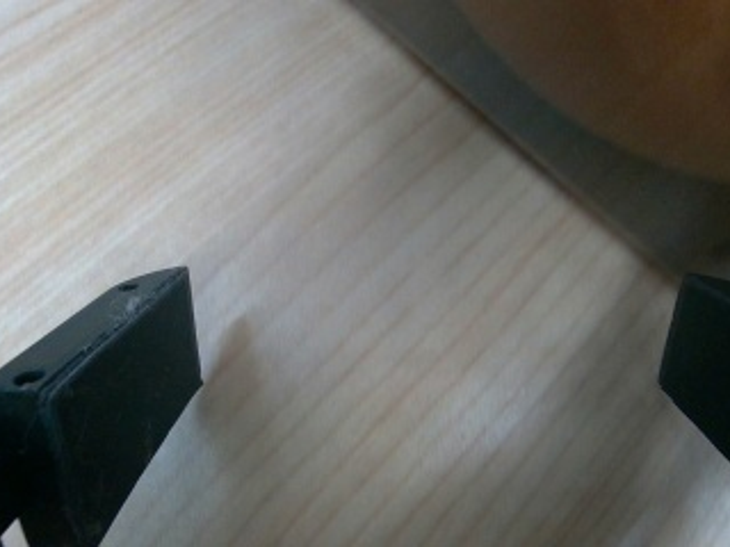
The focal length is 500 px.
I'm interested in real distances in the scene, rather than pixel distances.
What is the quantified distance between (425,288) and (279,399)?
38 mm

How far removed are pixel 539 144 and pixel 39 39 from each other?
0.429ft

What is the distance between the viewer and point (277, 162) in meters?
0.117

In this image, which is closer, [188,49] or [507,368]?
[507,368]

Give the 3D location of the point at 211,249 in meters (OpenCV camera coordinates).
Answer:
(-0.034, -0.005, 0.111)

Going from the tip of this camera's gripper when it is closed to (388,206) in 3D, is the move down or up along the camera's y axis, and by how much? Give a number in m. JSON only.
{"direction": "up", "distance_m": 0.023}

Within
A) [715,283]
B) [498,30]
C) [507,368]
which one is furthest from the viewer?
[498,30]

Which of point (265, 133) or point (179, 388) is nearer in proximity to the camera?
point (179, 388)

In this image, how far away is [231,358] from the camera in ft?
0.340

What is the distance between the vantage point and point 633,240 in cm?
10.8

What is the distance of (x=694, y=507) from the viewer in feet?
0.299

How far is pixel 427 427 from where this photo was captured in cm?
9.8

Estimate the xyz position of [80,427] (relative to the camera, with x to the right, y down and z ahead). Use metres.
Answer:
(-0.035, 0.019, 0.062)

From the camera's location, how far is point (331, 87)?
0.123 m

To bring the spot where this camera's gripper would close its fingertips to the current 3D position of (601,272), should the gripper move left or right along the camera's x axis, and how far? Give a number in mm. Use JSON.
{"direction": "right", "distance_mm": 38}

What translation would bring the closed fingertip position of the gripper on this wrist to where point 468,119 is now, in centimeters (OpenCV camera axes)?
(1.1, -4.5, 0.6)

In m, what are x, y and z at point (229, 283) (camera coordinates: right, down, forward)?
(-0.029, 0.002, 0.109)

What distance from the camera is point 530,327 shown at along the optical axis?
4.05 inches

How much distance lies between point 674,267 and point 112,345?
10.9 centimetres

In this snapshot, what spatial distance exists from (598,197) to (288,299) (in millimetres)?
74

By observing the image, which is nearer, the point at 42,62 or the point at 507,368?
the point at 507,368

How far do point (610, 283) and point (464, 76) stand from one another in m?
0.062

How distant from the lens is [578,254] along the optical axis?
0.107 m

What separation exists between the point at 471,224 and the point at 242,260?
0.051 meters

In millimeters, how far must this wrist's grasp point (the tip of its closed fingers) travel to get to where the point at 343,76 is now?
61

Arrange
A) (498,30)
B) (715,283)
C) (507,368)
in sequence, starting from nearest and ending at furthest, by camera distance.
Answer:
(715,283) → (507,368) → (498,30)

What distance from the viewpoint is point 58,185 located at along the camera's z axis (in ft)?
0.386
